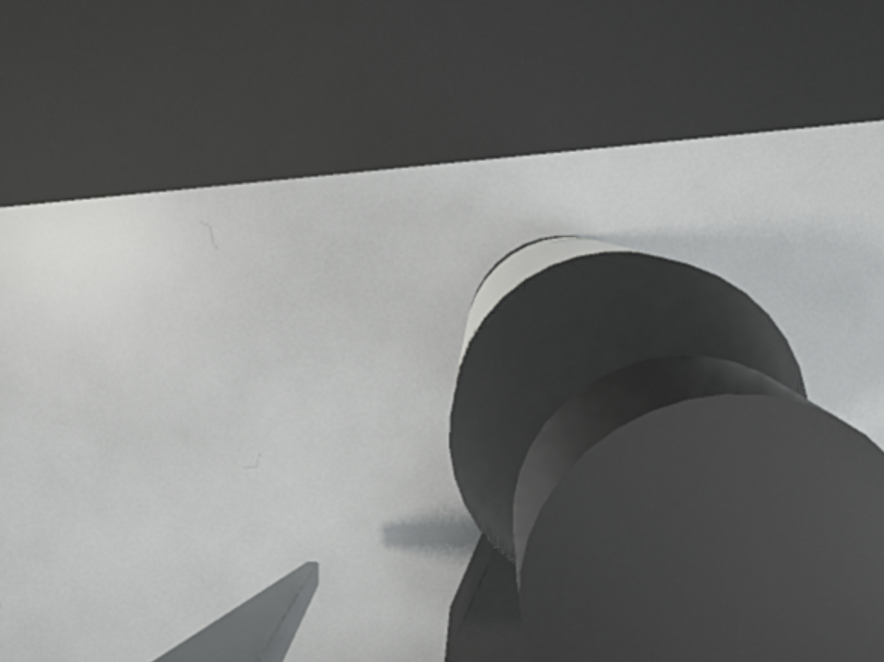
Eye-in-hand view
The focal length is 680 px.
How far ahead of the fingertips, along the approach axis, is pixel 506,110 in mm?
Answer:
About 16 millimetres
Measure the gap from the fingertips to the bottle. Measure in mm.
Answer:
About 115 millimetres
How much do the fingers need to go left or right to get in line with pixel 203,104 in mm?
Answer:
Left by 64 millimetres
